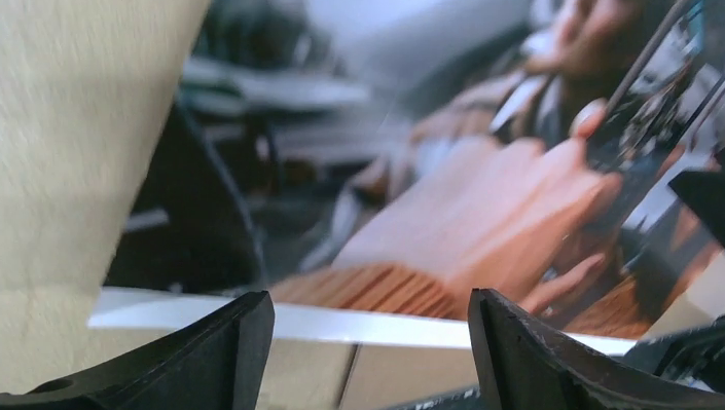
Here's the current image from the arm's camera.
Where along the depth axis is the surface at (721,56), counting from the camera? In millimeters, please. Roughly 191 millimeters
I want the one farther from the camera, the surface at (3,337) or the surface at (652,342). The surface at (652,342)
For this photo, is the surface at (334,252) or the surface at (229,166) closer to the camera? The surface at (229,166)
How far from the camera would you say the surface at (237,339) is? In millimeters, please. Roughly 114 millimeters
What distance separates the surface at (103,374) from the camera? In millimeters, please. Roughly 79 millimeters
